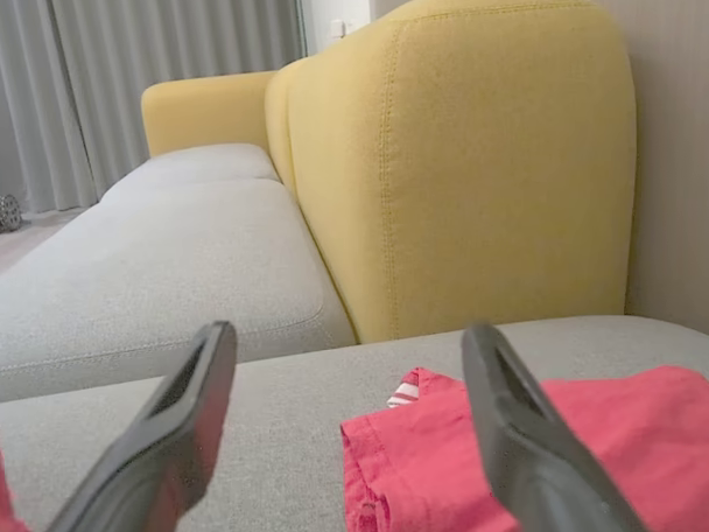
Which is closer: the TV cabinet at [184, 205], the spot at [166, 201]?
I don't see any TV cabinet in this image.
